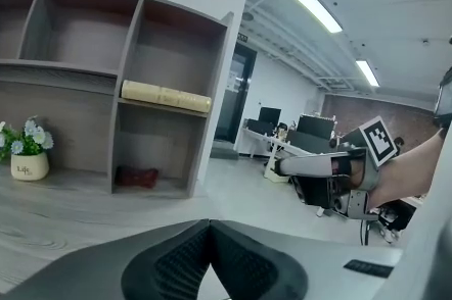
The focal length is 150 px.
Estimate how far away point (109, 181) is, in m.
0.398
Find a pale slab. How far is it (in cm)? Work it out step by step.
Pixel: (166, 94)
Opposite edges: (121, 89), (209, 105)
Apparent size = √((209 - 121)² + (105 - 89)²) = 89 px
True size ≈ 22.9 cm
Distance = focal length × true size / apparent size = 150 × 22.9 / 89 = 38.6 cm
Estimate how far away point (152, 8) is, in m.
0.354
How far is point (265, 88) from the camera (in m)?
3.892
